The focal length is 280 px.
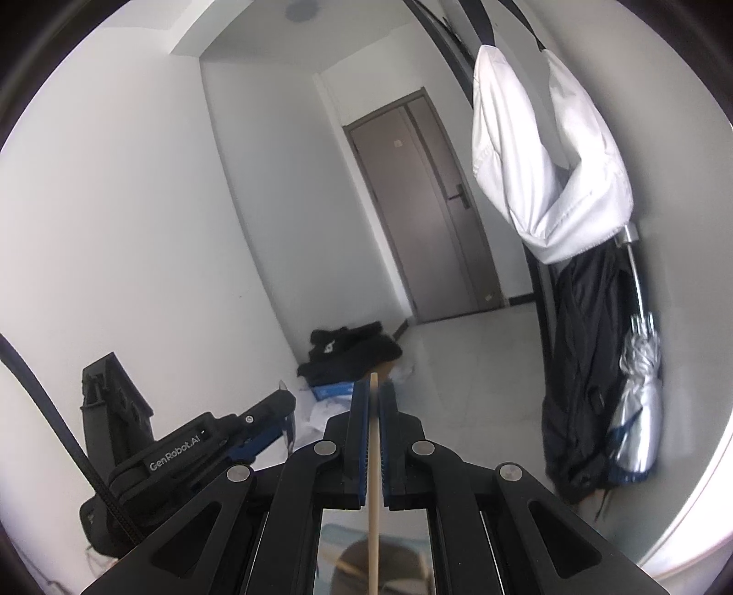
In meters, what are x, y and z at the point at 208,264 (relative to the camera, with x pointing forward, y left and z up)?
(1.039, 0.704, 0.227)

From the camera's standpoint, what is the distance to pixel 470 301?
2.357 m

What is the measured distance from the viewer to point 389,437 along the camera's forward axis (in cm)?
8.6

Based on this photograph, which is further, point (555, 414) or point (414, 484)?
point (555, 414)

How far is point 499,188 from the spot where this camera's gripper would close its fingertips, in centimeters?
30.3

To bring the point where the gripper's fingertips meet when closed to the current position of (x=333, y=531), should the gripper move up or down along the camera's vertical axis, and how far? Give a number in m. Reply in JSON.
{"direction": "down", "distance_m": 0.335}

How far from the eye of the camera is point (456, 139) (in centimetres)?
185.6

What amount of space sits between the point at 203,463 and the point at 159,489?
0.031m

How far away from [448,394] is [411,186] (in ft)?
5.568

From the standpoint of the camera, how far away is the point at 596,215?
209mm

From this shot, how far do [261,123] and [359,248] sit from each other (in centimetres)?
120.9

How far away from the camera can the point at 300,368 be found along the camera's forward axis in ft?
4.367

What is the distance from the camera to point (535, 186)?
0.877ft

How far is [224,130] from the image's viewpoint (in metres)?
1.168

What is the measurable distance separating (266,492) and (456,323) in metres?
2.345

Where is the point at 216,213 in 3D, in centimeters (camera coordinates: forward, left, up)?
(109.8, 72.9, 48.7)

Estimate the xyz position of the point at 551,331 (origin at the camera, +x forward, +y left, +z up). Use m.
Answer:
(0.785, -0.573, -0.042)

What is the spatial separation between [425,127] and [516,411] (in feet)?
7.065

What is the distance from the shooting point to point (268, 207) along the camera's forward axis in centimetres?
142.0

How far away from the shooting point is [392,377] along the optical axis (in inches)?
67.26

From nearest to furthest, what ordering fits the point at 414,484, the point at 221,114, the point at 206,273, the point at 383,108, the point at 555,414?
the point at 414,484, the point at 555,414, the point at 206,273, the point at 221,114, the point at 383,108

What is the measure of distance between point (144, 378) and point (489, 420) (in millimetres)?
1365

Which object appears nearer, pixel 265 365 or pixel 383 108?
pixel 265 365

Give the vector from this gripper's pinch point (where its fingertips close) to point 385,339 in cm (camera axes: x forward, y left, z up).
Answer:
(145.6, -6.5, -8.4)

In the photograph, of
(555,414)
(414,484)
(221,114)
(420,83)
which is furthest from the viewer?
(420,83)

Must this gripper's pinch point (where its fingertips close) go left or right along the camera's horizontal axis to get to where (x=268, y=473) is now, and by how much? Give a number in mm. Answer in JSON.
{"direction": "left", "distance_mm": 32}

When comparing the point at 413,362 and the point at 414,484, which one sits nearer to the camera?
the point at 414,484
